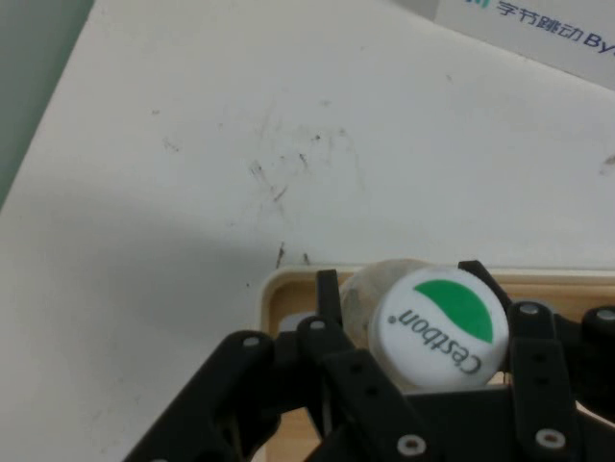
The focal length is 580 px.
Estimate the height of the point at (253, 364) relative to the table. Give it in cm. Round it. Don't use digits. twenty-two centimetres
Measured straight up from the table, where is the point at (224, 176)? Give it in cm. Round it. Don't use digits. zero centimetres
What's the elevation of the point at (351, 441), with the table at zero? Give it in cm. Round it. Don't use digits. twenty-five centimetres
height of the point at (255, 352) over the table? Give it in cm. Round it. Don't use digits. twenty-two centimetres
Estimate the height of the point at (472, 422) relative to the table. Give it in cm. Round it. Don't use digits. twenty-four centimetres
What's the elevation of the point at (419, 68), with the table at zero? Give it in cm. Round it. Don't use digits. zero centimetres
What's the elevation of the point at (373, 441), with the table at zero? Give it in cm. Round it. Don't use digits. twenty-six centimetres
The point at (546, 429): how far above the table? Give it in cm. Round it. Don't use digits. twenty-five centimetres
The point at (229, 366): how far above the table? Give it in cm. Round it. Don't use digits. twenty-three centimetres
